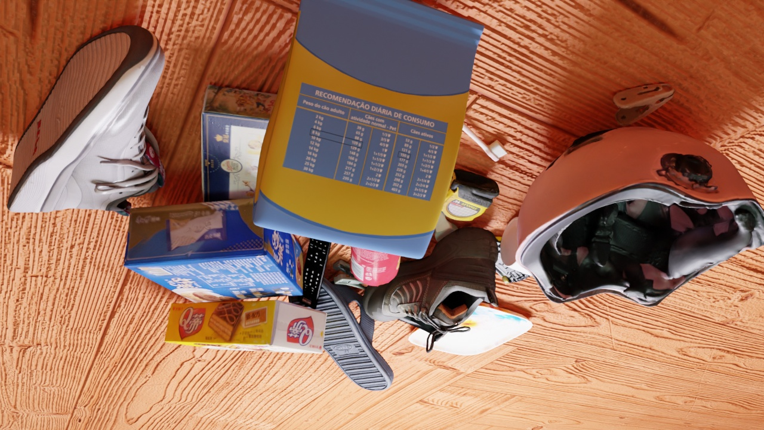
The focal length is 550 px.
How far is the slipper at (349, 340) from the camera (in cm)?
87.8
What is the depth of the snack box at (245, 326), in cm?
81.4
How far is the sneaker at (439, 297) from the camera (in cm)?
75.8
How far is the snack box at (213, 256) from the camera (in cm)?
67.0
